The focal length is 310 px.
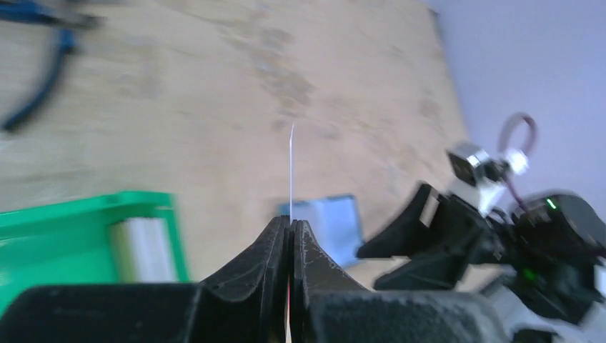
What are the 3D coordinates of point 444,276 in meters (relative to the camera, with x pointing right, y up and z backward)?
(0.144, -0.109, -0.323)

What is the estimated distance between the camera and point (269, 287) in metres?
0.07

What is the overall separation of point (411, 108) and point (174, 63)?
47.6 cm

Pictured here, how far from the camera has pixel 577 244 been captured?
0.29 m

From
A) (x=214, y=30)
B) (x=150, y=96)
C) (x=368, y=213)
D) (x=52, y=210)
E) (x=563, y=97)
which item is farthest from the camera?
(x=563, y=97)

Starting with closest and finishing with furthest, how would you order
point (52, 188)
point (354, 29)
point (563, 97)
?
point (52, 188) → point (354, 29) → point (563, 97)

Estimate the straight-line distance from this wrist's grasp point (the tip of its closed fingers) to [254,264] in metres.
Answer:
0.06

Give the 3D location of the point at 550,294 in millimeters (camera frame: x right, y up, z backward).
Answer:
(270, -133, -338)

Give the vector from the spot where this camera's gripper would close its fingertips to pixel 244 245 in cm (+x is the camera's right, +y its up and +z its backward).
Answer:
(-6.9, -6.1, -21.9)

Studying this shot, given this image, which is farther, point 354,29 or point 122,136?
point 354,29

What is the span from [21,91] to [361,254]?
0.38m

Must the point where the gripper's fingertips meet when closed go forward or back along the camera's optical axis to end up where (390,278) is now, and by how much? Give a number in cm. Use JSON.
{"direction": "forward", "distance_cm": 16.8}

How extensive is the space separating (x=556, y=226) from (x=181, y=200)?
39.0cm

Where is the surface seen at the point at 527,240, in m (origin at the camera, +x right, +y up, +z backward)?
(0.236, -0.071, -0.327)

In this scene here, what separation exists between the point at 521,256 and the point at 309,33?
44.3cm

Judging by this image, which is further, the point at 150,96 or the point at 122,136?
the point at 150,96

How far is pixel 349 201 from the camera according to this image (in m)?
0.47

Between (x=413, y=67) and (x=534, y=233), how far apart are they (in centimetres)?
48.2

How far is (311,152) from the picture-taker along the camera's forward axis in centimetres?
46.0

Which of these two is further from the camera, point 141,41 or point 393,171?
point 393,171

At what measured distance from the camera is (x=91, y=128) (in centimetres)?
30.1

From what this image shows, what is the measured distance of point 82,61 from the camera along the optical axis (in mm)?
308

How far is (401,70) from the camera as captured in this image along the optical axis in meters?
0.66

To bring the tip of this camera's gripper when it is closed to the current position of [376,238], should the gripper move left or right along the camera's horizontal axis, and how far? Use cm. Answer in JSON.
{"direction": "right", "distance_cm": 9.2}

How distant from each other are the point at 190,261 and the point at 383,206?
0.33 meters

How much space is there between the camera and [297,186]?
43.2cm

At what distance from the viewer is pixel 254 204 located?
0.39 metres
